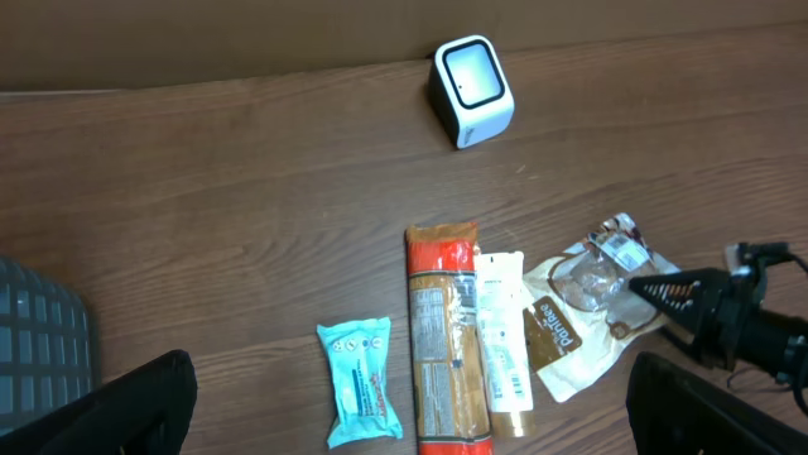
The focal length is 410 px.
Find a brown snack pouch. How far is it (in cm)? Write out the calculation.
Location: (442, 245)
Opposite edges: (412, 343), (476, 338)
Apparent span = sqrt((476 - 412)^2 + (343 - 338)^2) = 64 px
Real span ≈ 7.4 cm
Depth = focal length * real span / apparent span = 410 * 7.4 / 64 = 47.4 cm
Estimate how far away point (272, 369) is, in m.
0.471
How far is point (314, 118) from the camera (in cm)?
58.8
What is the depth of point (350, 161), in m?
0.572
